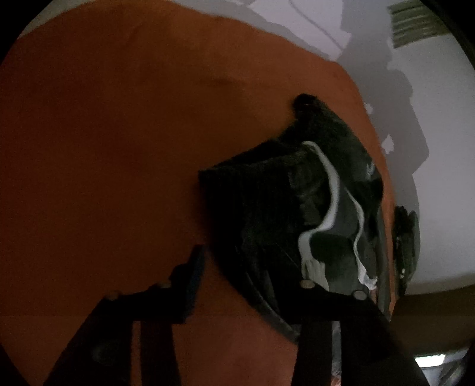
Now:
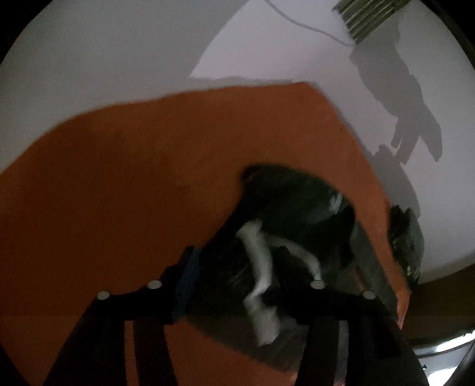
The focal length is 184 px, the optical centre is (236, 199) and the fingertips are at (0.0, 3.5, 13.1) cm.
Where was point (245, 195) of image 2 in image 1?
[297, 122]
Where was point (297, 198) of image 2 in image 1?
[347, 144]
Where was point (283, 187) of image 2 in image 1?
[331, 130]
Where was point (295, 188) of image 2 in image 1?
[341, 135]
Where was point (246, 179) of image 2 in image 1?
[299, 109]
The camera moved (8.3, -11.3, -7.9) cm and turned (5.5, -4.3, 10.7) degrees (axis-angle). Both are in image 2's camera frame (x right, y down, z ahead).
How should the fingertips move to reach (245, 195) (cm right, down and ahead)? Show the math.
Match in image 1: (297, 122)
Lens distortion: too large to triangulate
Estimated depth ≈ 35.5 cm
Right of the camera = (x − centre x) × depth ÷ focal length = (245 − 236) × 35.5 ÷ 184 = 1.7 cm
Down from the camera = (y − centre y) × depth ÷ focal length = (195 − 199) × 35.5 ÷ 184 = -0.8 cm
From the fingertips = (right, down, depth) − fingertips = (1.7, -0.8, 35.5) − (0.0, 3.5, 13.1) = (1.7, -4.3, 22.4) cm
Is that point where the fingertips would close? no
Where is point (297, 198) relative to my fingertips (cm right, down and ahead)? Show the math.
Match in image 1: (347, 144)
Lens distortion: too large to triangulate
Estimated depth ≈ 35.7 cm
Right of the camera ≈ 12.5 cm
Down from the camera ≈ -0.3 cm
From the fingertips = (right, down, depth) − fingertips = (12.5, -0.3, 35.7) − (0.0, 3.5, 13.1) = (12.5, -3.8, 22.6) cm
Is that point where the fingertips would close? no
